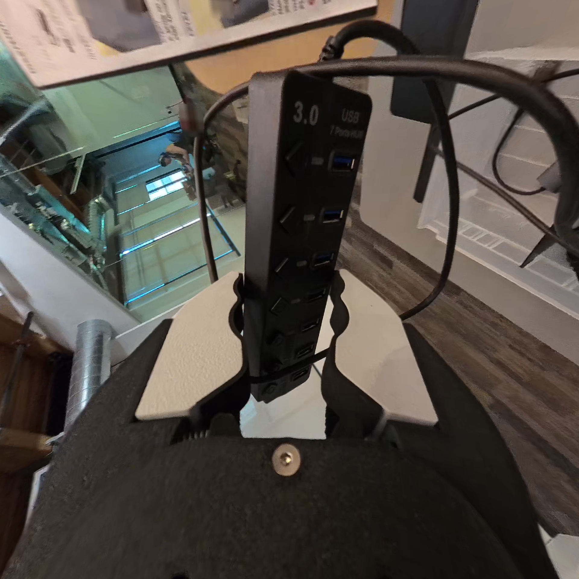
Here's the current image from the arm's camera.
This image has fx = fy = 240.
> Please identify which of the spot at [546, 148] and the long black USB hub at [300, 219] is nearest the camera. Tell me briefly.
The long black USB hub at [300, 219].
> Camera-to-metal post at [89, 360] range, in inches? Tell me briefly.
95.6 inches from the camera.
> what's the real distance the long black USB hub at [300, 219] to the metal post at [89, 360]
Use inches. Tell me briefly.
That's roughly 124.4 inches.
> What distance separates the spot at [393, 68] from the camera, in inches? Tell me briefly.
Its depth is about 2.6 inches.
